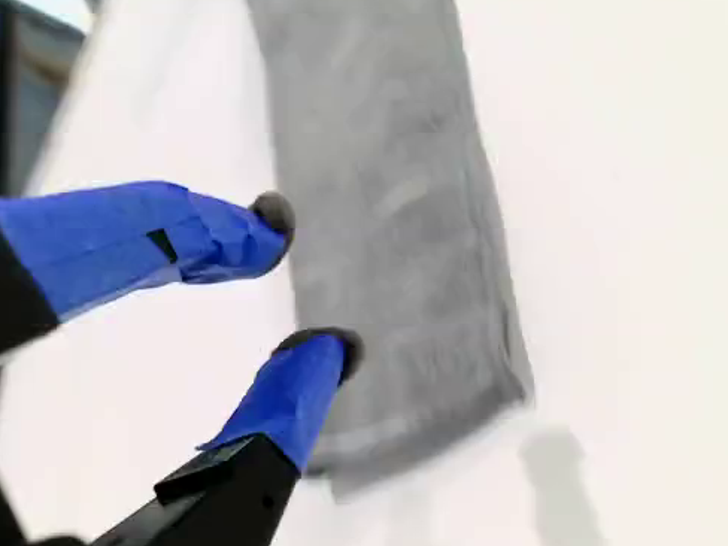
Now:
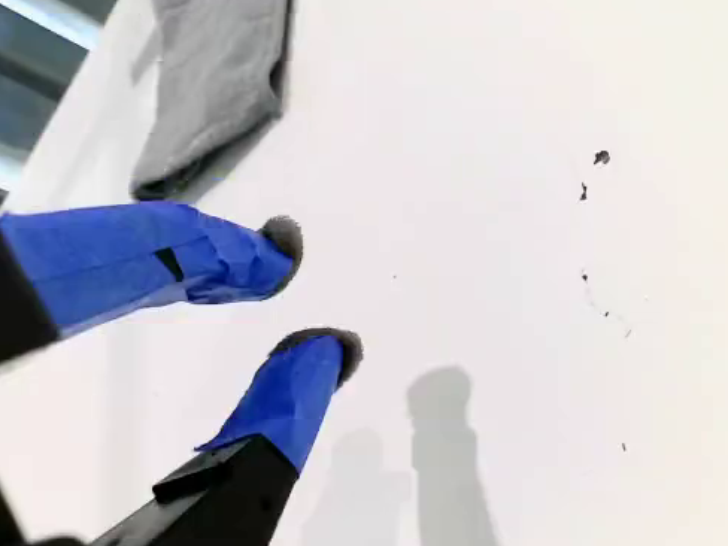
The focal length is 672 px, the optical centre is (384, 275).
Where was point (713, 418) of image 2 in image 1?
out of view
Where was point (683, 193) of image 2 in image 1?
out of view
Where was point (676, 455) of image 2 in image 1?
out of view
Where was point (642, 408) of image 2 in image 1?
out of view
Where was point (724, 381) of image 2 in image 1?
out of view
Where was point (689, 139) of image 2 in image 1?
out of view
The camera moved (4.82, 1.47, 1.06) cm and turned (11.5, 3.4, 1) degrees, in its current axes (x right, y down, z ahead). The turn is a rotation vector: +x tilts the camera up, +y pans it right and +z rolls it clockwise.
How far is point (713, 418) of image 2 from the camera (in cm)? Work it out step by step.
Match in image 1: out of view, so can't triangulate
Depth ~ 12.5 cm
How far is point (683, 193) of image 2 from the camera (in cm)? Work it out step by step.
Match in image 1: out of view, so can't triangulate
Depth ~ 14.5 cm
